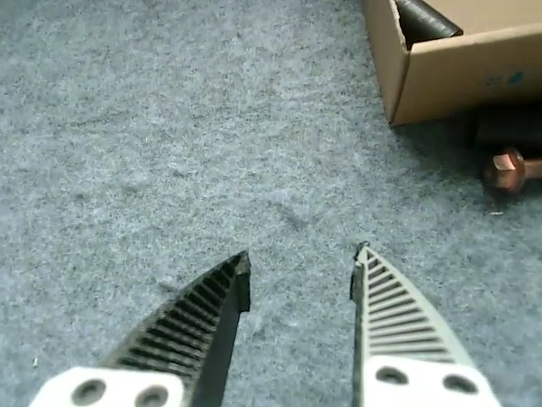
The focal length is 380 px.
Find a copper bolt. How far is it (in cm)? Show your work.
Pixel: (506, 171)
Edges: (488, 162), (530, 178)
Size in the image = sqrt((530 - 488)^2 + (178 - 162)^2) = 45 px
Physical size ≈ 1.8 cm
Distance from the camera = focal length * physical size / size in the image = 380 * 1.8 / 45 = 15.2 cm
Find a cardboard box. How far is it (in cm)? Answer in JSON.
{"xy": [437, 80], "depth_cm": 15.0}
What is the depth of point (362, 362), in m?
0.081
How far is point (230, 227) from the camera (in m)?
0.178
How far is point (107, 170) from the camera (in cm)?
20.0
